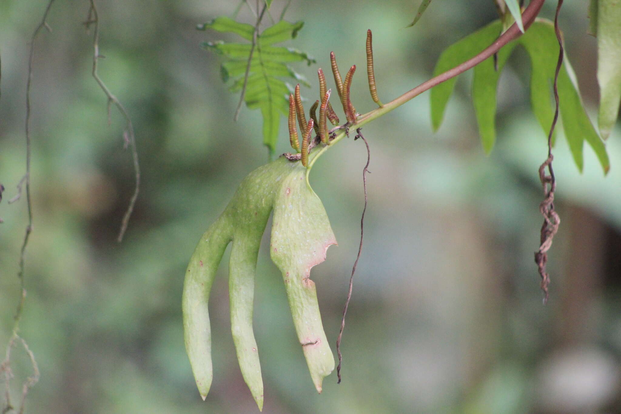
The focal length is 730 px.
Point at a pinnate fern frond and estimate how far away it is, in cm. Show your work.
Location: (261, 68)
Edges: (228, 17), (274, 149)
Size in the image = sqrt((274 - 228)^2 + (149 - 17)^2) = 140 px
Physical size: about 5.9 cm
Depth = focal length * physical size / size in the image = 730 * 5.9 / 140 = 30.8 cm
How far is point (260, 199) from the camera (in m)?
0.229
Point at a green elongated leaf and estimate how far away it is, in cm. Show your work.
Location: (285, 252)
Edges: (203, 397), (287, 161)
Size in the image = sqrt((287 - 203)^2 + (397 - 161)^2) = 251 px
Physical size: about 7.5 cm
Depth = focal length * physical size / size in the image = 730 * 7.5 / 251 = 21.8 cm
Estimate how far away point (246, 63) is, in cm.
31.8
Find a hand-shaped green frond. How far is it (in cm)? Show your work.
Location: (539, 86)
Edges: (443, 52), (605, 147)
Size in the image = sqrt((605 - 443)^2 + (147 - 52)^2) = 188 px
Physical size: about 7.9 cm
Depth = focal length * physical size / size in the image = 730 * 7.9 / 188 = 30.7 cm
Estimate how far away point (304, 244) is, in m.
0.213
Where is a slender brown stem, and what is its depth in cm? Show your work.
Location: (357, 258)
Edges: (338, 383), (359, 128)
Size in the image = sqrt((359 - 338)^2 + (383 - 128)^2) = 256 px
Physical size: about 8.0 cm
Depth = focal length * physical size / size in the image = 730 * 8.0 / 256 = 22.8 cm
